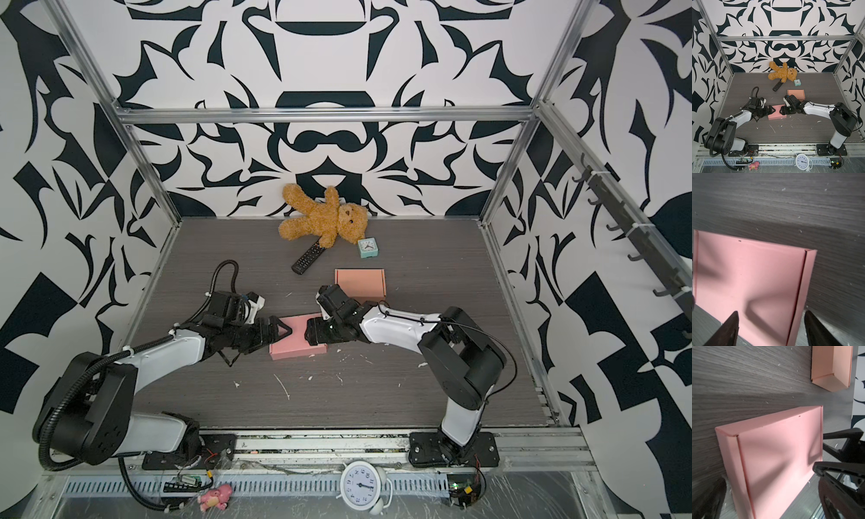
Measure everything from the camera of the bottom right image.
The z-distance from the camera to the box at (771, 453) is 9 centimeters.
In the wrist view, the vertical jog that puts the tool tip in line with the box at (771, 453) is 3 centimeters up.
